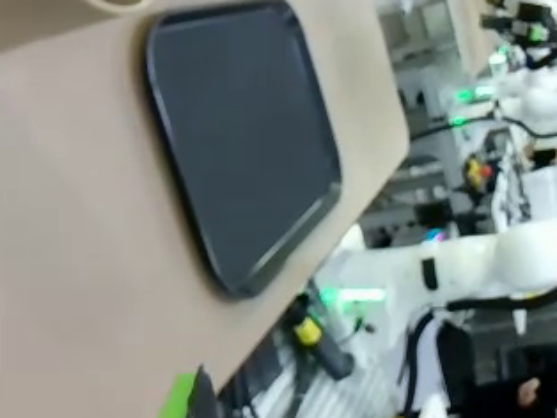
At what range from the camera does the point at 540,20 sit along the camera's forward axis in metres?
1.090

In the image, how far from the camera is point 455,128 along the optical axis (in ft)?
7.651

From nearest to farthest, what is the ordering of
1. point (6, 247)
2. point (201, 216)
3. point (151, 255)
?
point (6, 247) → point (151, 255) → point (201, 216)

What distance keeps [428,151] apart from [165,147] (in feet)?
6.622

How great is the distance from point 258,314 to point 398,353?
2.486 ft

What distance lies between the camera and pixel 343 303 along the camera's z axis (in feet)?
3.565

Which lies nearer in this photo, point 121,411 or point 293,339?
point 121,411

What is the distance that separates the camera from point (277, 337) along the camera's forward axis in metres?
0.918

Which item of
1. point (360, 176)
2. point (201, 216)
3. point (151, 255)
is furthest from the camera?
point (360, 176)

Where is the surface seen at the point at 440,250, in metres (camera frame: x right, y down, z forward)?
(0.269, 0.072, 1.060)

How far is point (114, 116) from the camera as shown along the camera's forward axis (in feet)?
1.553

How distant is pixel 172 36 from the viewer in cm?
54.6

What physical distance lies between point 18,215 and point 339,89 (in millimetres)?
610

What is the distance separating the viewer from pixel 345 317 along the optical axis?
108.6cm

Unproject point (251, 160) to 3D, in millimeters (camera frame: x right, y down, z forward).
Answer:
(-27, -48, 639)

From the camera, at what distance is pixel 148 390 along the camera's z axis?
0.454 m

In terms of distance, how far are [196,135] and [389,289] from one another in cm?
60.6

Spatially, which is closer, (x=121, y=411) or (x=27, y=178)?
(x=27, y=178)

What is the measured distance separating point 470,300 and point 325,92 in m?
0.436

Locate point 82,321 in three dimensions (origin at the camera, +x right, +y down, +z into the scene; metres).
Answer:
(-0.129, 0.075, 0.411)

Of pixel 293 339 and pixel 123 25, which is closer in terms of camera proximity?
pixel 123 25

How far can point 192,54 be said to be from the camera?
57.2 cm

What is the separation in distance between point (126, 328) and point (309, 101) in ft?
1.424
